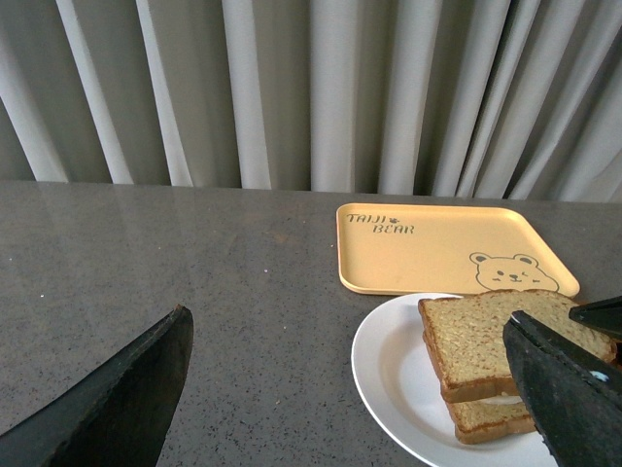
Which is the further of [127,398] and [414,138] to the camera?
[414,138]

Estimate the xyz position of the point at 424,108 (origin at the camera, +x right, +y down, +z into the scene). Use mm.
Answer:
(184, -211, 625)

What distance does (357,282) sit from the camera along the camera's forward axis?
1.629 feet

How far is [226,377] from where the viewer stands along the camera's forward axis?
371 mm

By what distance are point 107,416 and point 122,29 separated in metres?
0.693

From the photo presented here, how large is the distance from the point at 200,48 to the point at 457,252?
50.7cm

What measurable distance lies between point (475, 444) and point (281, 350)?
0.195 m

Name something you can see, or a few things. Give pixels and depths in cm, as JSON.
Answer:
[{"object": "plate", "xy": [389, 375], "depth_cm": 36.9}, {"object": "top slice", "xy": [482, 330], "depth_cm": 34.5}]

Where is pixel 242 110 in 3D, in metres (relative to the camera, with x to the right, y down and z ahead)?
(-0.112, -0.212, 0.638)

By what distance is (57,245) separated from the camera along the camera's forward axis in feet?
1.892

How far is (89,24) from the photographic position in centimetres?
57.2

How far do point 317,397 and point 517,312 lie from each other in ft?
0.963

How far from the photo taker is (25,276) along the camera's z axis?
51.2 centimetres

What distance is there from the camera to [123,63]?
2.070 feet

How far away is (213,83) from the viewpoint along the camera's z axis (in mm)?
652

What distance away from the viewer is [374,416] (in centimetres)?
31.0

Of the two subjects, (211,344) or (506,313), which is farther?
(211,344)

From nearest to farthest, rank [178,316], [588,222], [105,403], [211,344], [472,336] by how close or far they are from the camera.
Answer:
[105,403] → [178,316] → [472,336] → [211,344] → [588,222]
